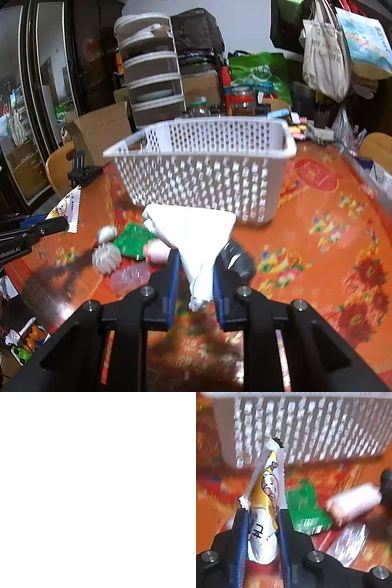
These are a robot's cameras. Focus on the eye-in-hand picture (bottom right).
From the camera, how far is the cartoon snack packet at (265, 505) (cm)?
12.3 centimeters.

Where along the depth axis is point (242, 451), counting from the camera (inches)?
10.1 inches.

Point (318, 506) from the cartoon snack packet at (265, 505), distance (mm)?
146 millimeters.

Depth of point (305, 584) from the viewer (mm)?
72 millimeters.

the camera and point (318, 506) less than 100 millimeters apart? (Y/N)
N.

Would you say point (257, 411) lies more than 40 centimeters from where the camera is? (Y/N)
N.

